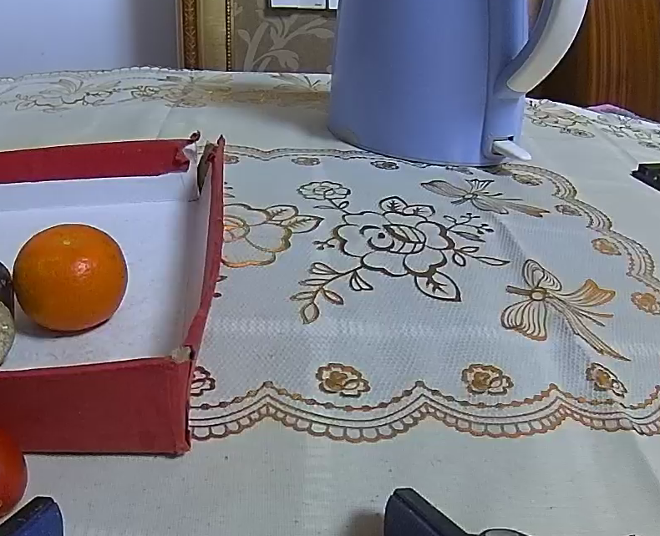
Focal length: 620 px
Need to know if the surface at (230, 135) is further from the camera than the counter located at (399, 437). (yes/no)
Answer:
Yes
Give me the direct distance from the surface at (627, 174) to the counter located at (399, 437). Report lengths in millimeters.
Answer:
Close to 383 millimeters.
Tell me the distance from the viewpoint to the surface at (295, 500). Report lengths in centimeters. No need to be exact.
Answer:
Somewhere near 16 centimeters.
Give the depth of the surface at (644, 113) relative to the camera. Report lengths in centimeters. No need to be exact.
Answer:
Approximately 100 centimeters.
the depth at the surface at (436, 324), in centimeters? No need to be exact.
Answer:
24 centimeters, roughly.
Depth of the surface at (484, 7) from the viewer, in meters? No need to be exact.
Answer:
Roughly 0.38 meters from the viewpoint.
